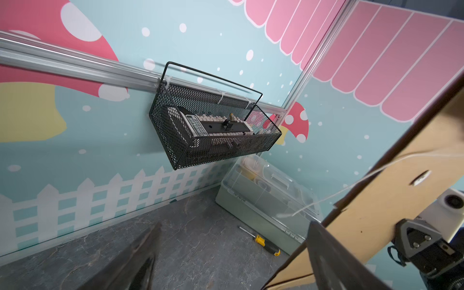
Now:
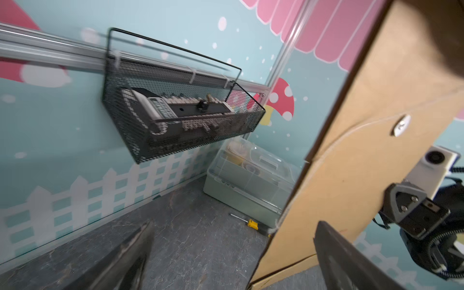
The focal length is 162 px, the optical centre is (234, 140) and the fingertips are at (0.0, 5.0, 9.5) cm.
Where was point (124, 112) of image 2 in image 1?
[167, 125]
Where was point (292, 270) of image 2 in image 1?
[300, 281]
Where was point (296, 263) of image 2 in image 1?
[302, 276]
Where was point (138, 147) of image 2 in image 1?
[175, 156]
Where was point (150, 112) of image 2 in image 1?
[188, 128]
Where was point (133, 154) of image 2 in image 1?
[172, 161]
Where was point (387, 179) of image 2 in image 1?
[401, 216]
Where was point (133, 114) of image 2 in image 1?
[174, 128]
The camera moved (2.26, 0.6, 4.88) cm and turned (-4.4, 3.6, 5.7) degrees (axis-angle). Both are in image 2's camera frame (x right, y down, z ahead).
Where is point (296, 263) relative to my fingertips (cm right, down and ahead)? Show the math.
Same point in image 1: (302, 276)
Lens distortion: small, but non-square pixels can throw off triangulation
Depth ≈ 24.2 cm
Right of the camera ≈ 9.3 cm
Down from the camera ≈ 17.2 cm
Offset = (right, down, depth) - fingertips = (9.3, 17.2, 24.2) - (0.0, 5.0, 9.5) = (9.3, 12.2, 14.7) cm
Between the fingers? no
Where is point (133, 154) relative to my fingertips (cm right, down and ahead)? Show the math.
Same point in image 1: (172, 161)
Lens distortion: small
Corrected for the turn = (172, 161) rotated by (4.4, -3.6, -5.7) degrees = (162, 156)
Disparity in x = 162 - 133 = 29 px
Pixels from centre = 162 - 234 = -72 px
Depth = (focal length × move right - pixels from centre × move ahead) / disparity = (162 × 2.26 - (-72) × 4.88) / 29 = (366.12 - (-351.36)) / 29 = 717.48 / 29 = 24.7 cm
Right of the camera ≈ -15.3 cm
Down from the camera ≈ 1.9 cm
Offset = (right, down, depth) - fingertips = (-15.3, 1.9, 24.7) - (0.0, 5.0, 9.5) = (-15.3, -3.1, 15.2) cm
Between the fingers? no
